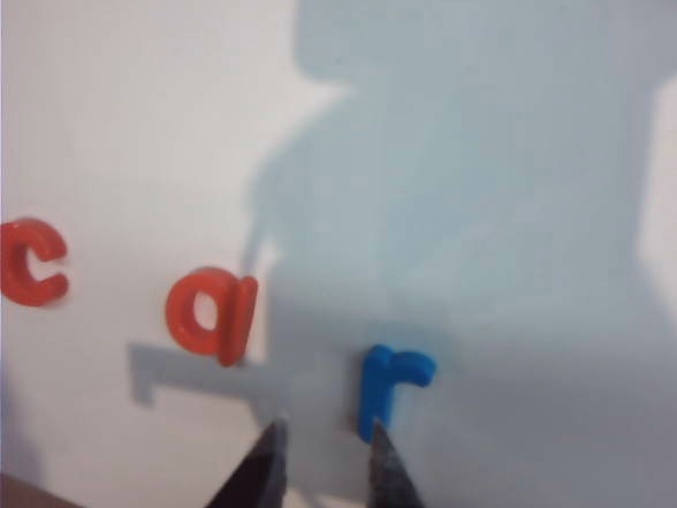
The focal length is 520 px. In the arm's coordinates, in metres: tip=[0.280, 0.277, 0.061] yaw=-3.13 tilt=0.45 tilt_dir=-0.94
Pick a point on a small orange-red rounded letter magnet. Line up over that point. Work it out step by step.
Small orange-red rounded letter magnet: pixel (234, 295)
Going straight down, the gripper lands at: (371, 366)
Error right in the image ≈ -0.036 m
Error up in the image ≈ 0.013 m
Image right, in the arm's axes = (cos(yaw), sin(yaw)) = (cos(-3.13), sin(-3.13)) = (-1.000, -0.012)
Image up, in the arm's axes = (-sin(yaw), cos(yaw)) = (0.012, -1.000)
Move = error right × image right + error up × image up = -0.036 × (-1.000, -0.012) + 0.013 × (0.012, -1.000) = (0.036, -0.013) m
Target = tip + move = (0.280, 0.277) + (0.036, -0.013) = (0.316, 0.264) m
Length of the move = √(0.036² + (-0.013)²) = 0.038 m
Lined up already (within 0.02 m)? 0.038 ≥ 0.02, so no
